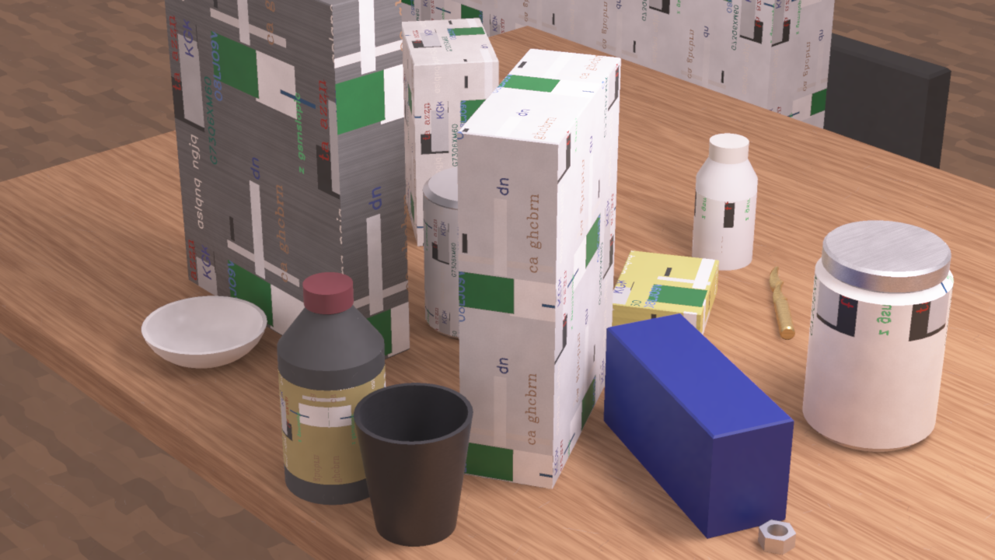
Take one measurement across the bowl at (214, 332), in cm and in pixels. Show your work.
Physical size ≈ 8.7 cm
Edges: (141, 332), (263, 332)
Size in pixels = 263 - 141 = 122 px
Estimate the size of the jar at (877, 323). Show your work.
Physical size ≈ 14.8 cm
Edges: (862, 449), (891, 221)
Size in pixels = √((891 - 862)² + (449 - 221)²) = 230 px
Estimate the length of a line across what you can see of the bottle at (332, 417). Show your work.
Physical size ≈ 14.4 cm
Edges: (327, 272), (336, 504)
Size in pixels = √((336 - 327)² + (504 - 272)²) = 232 px
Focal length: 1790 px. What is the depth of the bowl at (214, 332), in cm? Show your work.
Depth = focal length · physical size / size in pixels = 1790 · 8.7 / 122 = 127.6 cm
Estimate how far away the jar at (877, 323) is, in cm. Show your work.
Depth = focal length · physical size / size in pixels = 1790 · 14.8 / 230 = 115.2 cm
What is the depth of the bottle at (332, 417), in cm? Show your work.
Depth = focal length · physical size / size in pixels = 1790 · 14.4 / 232 = 111.1 cm
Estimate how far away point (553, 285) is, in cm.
105.6
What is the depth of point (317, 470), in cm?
109.4
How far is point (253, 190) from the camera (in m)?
1.27
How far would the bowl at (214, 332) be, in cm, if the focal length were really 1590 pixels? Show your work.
Depth = focal length · physical size / size in pixels = 1590 · 8.7 / 122 = 113.4 cm
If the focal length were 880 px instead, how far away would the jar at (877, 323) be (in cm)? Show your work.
Depth = focal length · physical size / size in pixels = 880 · 14.8 / 230 = 56.6 cm
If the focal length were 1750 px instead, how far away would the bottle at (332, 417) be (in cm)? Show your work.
Depth = focal length · physical size / size in pixels = 1750 · 14.4 / 232 = 108.6 cm
